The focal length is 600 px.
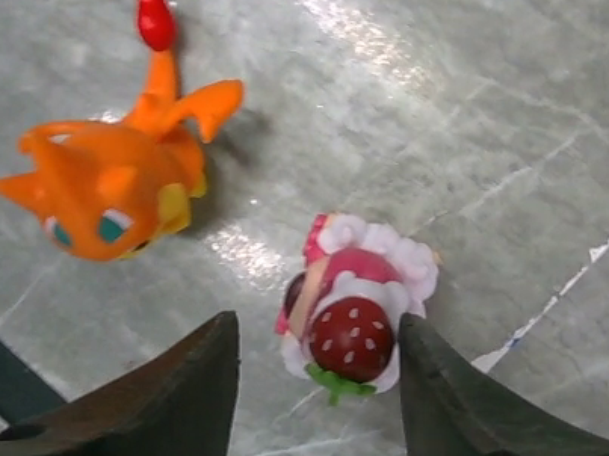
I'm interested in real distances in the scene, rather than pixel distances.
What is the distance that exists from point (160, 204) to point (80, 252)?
2.5 cm

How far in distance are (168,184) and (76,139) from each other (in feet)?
0.09

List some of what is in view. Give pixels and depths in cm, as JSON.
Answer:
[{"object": "orange toy", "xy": [115, 183], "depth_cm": 15.6}, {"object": "pink strawberry toy", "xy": [349, 326], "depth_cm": 13.9}]

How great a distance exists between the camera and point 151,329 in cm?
22.0

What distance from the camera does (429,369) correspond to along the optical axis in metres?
0.10

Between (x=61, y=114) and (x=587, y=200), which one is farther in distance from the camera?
(x=61, y=114)

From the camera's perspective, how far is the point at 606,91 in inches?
7.45

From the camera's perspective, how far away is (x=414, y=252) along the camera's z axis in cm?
17.3

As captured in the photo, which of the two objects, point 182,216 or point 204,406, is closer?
point 204,406

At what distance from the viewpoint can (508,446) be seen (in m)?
0.07

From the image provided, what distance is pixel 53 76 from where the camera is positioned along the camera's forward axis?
219 millimetres

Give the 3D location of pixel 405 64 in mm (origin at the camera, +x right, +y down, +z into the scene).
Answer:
(34, -54, 199)

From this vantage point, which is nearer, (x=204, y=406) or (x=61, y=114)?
(x=204, y=406)

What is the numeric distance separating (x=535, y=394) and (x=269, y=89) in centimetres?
14.0

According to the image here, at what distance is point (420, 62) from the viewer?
0.650 feet

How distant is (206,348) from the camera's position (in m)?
0.12

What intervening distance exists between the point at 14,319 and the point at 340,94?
5.83 inches

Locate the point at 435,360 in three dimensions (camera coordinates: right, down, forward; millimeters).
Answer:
(24, 24, 107)
